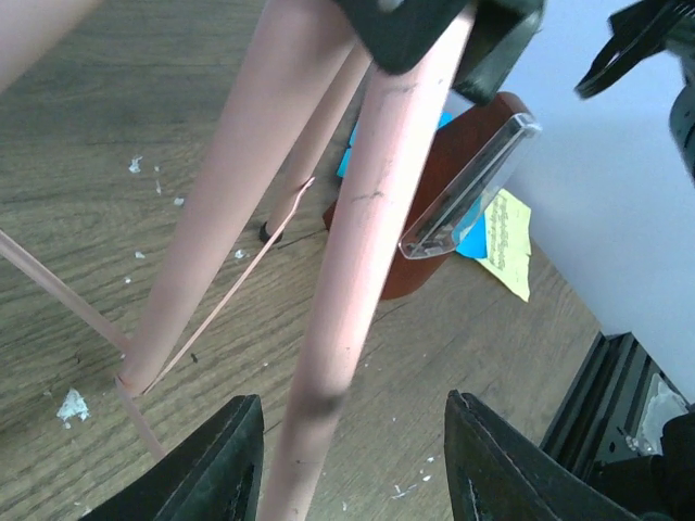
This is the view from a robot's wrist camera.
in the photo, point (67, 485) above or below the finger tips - Below.
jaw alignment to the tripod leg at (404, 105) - Right 0.8 centimeters, up 6.6 centimeters.
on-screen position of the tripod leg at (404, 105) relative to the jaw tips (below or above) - Above.
